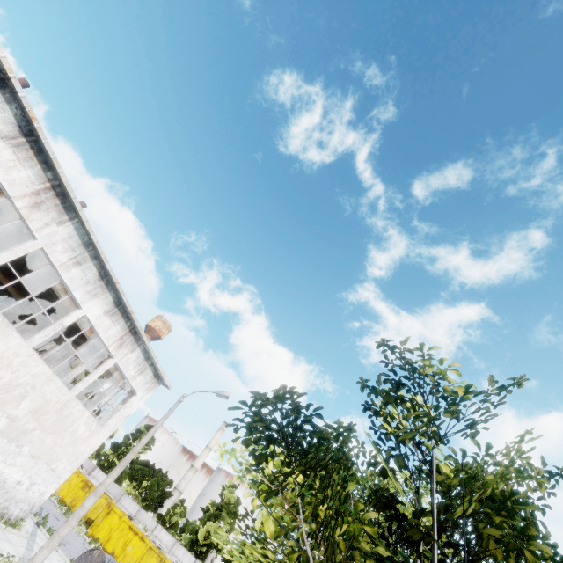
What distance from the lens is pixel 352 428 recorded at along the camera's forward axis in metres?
3.56

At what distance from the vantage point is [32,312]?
26094 mm

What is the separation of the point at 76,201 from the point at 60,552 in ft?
66.6

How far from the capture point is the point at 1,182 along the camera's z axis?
10.8 m

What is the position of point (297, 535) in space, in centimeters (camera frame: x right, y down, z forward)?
(25, 388, 431)

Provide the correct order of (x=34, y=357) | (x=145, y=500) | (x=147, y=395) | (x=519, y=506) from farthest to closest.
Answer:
(x=145, y=500)
(x=147, y=395)
(x=34, y=357)
(x=519, y=506)

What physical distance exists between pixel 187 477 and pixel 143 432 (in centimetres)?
2644

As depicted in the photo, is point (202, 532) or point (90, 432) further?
point (202, 532)

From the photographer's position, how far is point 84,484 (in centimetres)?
2852

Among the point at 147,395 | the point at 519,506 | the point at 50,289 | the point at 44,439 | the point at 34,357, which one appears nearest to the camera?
the point at 519,506

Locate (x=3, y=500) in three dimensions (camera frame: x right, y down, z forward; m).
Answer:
(-13.76, 10.84, 13.95)

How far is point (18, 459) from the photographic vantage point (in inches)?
553

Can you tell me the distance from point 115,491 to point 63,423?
26.9m

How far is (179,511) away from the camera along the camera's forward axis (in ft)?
134

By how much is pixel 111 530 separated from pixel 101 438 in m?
15.1

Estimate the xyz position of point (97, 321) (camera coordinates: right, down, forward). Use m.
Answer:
(-10.24, 2.22, 15.64)

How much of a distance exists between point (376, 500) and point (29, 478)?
18.6 m

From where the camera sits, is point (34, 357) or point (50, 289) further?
point (50, 289)

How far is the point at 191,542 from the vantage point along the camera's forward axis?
3102cm

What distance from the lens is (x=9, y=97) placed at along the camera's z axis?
10.4 meters

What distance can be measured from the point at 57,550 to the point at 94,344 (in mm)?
11896

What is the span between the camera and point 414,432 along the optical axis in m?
3.07

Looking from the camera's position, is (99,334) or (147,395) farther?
(147,395)
